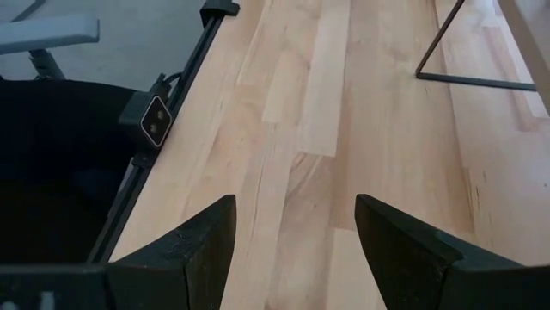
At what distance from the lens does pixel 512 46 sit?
0.405m

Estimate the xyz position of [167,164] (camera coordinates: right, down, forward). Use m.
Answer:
(-0.116, 0.007, 0.308)

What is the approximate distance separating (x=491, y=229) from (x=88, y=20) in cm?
89.8

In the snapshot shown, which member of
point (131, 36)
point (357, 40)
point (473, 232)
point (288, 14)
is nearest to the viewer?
point (473, 232)

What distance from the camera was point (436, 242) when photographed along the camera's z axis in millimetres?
68

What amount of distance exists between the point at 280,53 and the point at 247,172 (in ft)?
0.637

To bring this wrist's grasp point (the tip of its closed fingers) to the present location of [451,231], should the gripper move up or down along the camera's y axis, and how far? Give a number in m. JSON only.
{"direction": "down", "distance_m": 0.052}

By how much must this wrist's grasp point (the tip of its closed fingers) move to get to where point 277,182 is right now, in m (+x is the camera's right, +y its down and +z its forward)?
(-0.006, 0.008, 0.187)

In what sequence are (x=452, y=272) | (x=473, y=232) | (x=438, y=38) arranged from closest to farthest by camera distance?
1. (x=452, y=272)
2. (x=473, y=232)
3. (x=438, y=38)

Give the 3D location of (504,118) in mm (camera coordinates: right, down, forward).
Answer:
(281, -48, 338)

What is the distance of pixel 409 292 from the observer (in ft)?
0.241

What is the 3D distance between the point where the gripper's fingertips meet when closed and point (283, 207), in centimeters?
17.6

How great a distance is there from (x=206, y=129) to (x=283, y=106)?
0.321 ft

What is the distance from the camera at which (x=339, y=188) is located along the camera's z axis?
293 mm

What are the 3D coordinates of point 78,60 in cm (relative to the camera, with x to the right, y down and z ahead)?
(-113.0, -56.4, 162.5)

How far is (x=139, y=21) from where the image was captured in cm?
180.8

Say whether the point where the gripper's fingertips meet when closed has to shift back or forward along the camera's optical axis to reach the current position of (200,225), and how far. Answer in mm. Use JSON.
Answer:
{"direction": "back", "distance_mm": 31}

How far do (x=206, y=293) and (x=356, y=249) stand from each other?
21.9 cm

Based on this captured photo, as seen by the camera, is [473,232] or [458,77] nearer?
[473,232]

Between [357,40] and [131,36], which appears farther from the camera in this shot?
[131,36]

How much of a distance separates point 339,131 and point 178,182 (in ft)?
0.625

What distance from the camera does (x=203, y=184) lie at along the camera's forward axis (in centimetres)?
29.6

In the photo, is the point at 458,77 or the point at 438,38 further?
the point at 458,77

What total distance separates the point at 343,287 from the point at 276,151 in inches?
5.97

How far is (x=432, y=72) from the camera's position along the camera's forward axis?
1.244 feet

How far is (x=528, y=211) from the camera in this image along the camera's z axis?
278 mm

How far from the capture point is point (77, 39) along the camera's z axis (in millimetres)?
673
